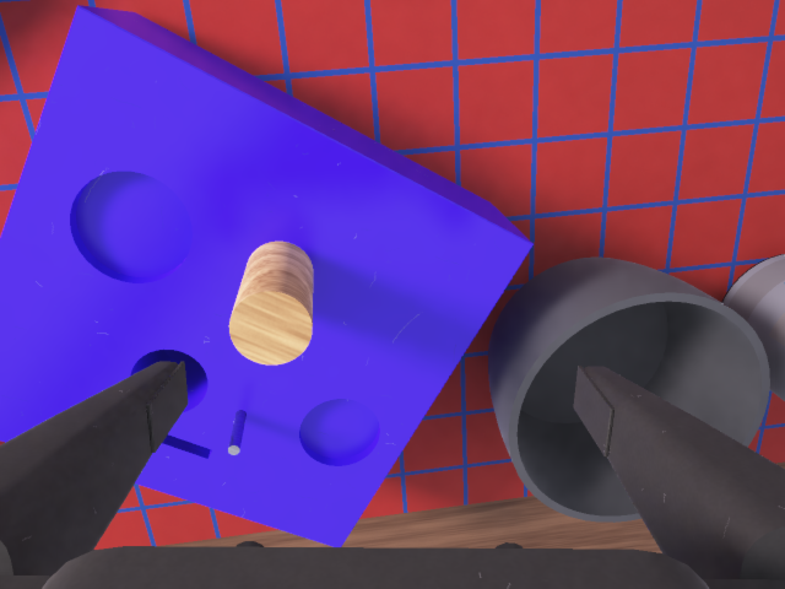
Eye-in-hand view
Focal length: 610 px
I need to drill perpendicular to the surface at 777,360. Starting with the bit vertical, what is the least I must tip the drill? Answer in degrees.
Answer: about 90 deg
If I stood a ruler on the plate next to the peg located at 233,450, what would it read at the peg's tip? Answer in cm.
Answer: about 2 cm
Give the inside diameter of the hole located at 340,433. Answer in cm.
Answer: about 3 cm
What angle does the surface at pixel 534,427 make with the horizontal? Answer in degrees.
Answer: about 77 deg
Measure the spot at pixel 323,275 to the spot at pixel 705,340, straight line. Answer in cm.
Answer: about 19 cm
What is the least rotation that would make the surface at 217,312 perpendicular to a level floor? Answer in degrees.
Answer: about 90 deg
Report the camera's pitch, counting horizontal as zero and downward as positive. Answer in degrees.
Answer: about 66 deg
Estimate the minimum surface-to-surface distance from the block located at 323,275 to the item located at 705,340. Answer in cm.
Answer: about 3 cm
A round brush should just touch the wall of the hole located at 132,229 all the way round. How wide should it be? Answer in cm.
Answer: about 4 cm
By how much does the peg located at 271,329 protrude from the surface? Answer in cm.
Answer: about 5 cm
